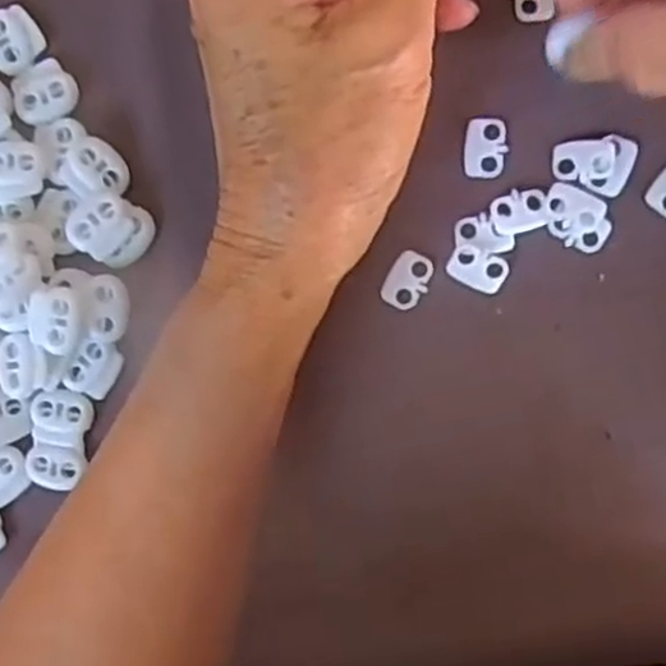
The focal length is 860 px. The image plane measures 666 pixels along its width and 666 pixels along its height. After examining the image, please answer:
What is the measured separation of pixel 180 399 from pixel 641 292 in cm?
15.2

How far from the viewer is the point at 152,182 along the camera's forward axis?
0.959ft

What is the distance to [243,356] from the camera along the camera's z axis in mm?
232

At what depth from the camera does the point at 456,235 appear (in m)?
0.286

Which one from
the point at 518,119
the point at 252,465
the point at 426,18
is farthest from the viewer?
the point at 518,119

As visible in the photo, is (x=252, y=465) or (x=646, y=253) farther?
(x=646, y=253)

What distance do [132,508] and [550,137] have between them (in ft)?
0.571

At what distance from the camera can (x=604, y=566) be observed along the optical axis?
0.990ft

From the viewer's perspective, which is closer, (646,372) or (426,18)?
(426,18)

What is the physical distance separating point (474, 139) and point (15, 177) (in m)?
0.152

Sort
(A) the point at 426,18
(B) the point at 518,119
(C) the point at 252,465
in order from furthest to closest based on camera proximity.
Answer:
(B) the point at 518,119 → (C) the point at 252,465 → (A) the point at 426,18

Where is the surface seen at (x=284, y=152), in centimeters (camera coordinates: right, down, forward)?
(-1.3, -4.6, 22.0)

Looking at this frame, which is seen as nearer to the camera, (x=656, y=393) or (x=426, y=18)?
(x=426, y=18)

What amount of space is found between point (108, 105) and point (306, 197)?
0.107m

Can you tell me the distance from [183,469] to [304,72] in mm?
112

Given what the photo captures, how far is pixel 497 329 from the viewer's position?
289 millimetres

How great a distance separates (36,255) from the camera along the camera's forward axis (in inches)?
11.12

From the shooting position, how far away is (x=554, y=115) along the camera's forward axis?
0.932ft

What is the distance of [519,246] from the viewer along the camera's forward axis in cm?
28.7

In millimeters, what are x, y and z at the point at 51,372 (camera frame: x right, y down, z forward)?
(-96, 13, 285)

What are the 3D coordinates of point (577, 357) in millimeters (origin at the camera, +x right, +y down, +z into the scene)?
(79, 8, 288)

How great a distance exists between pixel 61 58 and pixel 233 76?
101 mm

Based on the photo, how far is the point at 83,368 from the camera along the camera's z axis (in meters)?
0.290
